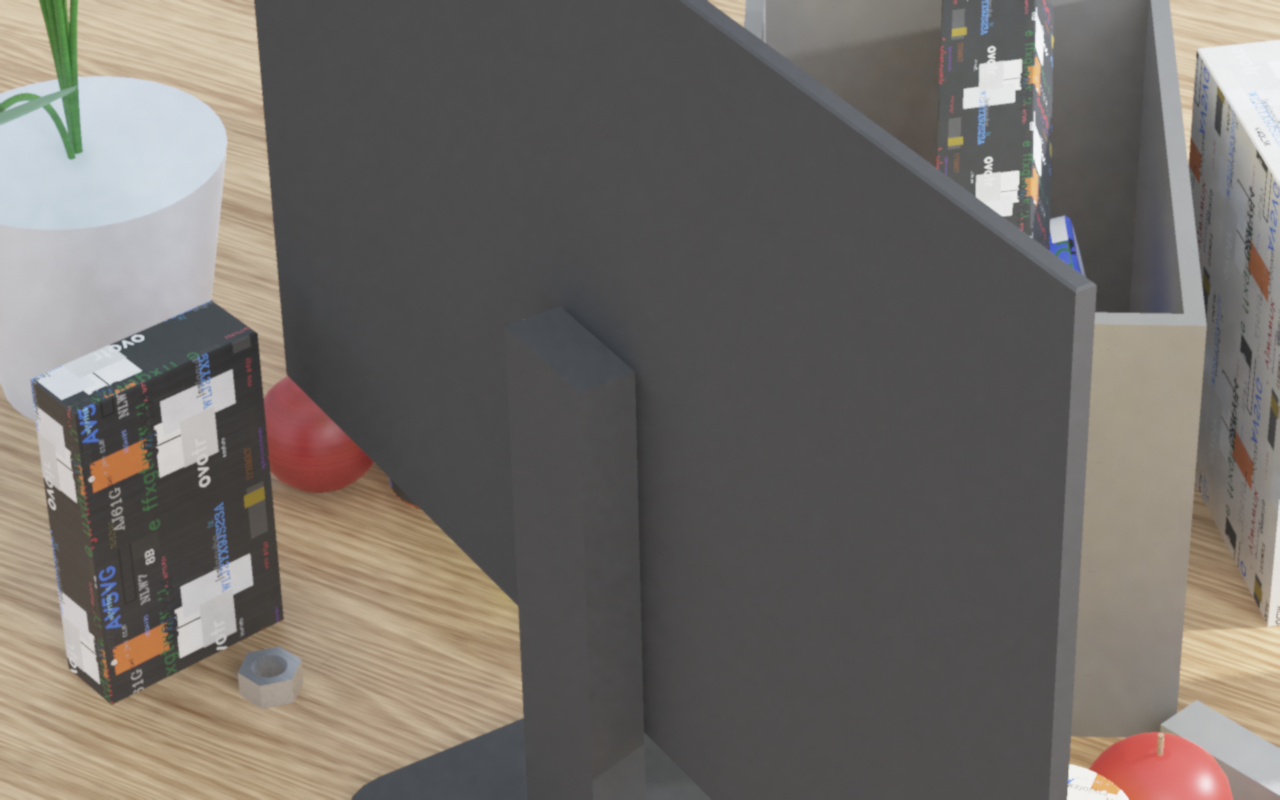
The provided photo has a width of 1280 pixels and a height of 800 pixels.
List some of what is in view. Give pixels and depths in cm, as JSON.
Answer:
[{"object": "box", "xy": [159, 499], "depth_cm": 170.3}]

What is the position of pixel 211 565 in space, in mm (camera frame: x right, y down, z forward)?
(-195, 75, 1742)

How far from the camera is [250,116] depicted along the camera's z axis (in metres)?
2.175

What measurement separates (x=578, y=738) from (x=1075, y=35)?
1.589 feet

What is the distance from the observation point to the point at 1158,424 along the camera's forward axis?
161.1cm

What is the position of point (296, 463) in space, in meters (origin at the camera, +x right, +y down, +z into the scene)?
(-0.165, 0.030, 1.842)

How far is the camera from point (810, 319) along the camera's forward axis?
1326mm

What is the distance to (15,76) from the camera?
2.219 metres

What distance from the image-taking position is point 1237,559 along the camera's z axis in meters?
1.807

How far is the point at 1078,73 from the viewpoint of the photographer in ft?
6.069

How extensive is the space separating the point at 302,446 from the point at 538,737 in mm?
302

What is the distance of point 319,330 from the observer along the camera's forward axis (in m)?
1.724

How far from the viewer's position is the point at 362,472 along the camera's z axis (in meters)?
1.859

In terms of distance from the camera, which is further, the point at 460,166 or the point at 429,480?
the point at 429,480

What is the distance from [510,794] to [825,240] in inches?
17.68

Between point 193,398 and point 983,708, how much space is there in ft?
1.659

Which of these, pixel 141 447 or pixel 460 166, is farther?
pixel 141 447

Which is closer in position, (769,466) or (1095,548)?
(769,466)
